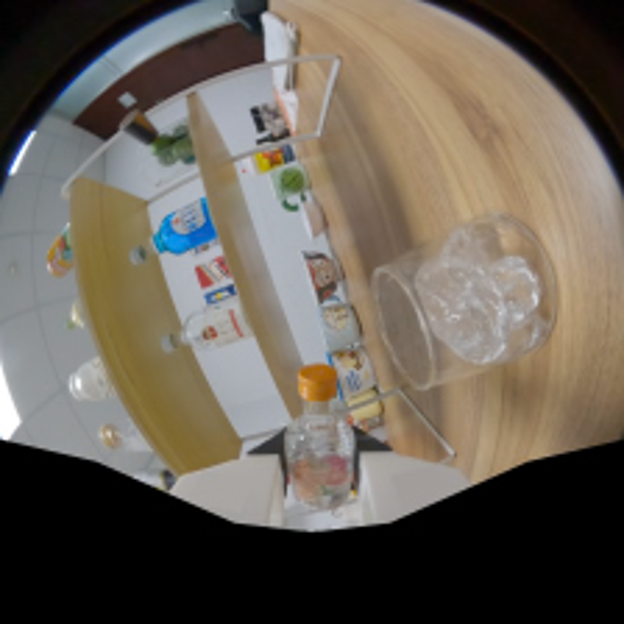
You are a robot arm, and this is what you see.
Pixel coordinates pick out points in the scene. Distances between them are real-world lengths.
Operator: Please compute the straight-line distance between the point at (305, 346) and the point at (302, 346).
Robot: 2.4 cm
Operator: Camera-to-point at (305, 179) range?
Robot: 56.0 cm
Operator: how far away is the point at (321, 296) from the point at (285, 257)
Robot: 146.5 cm
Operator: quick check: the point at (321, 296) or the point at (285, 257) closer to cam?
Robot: the point at (321, 296)
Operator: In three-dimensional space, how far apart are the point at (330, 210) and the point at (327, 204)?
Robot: 1.7 cm
